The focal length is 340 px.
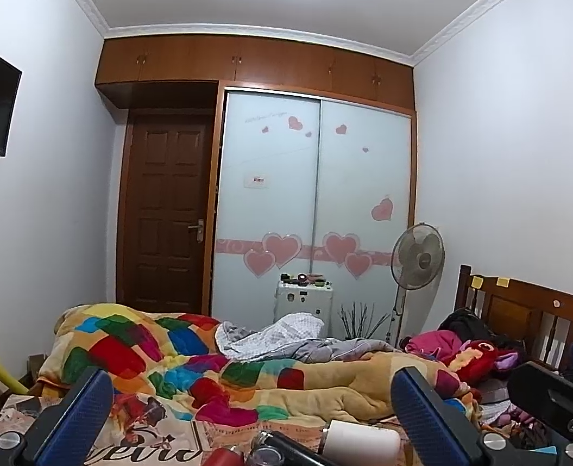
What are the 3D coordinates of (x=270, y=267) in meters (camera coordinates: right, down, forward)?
(-0.116, 0.248, 2.386)

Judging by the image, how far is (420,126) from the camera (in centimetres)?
244.7

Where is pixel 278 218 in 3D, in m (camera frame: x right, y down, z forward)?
(-0.057, -0.105, 2.390)

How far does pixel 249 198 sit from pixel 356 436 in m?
2.016

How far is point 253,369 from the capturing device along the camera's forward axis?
3.242ft

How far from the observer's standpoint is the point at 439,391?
84.8 cm

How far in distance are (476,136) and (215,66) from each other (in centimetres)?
185.1

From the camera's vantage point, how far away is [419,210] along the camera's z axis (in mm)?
2443

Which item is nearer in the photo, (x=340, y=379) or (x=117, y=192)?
(x=340, y=379)

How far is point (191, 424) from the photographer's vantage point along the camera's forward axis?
2.202 feet

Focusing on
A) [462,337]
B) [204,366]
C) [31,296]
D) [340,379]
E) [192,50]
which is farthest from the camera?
[192,50]

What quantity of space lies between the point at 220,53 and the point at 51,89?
4.130ft

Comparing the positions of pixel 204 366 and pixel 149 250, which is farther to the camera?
pixel 149 250

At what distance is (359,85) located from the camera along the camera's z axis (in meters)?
2.418

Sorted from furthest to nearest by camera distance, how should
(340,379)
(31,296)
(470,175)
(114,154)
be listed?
(114,154) → (470,175) → (31,296) → (340,379)

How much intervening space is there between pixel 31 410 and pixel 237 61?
2.460m

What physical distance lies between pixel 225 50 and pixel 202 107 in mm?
707

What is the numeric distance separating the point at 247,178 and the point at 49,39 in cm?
167.3

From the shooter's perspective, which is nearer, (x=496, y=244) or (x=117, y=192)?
(x=496, y=244)

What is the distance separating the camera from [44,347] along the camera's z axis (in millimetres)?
1579

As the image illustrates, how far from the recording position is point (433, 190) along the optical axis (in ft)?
7.340

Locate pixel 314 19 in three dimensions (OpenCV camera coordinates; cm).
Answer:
(24.2, -158.5, 210.3)

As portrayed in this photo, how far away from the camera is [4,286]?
1221 mm
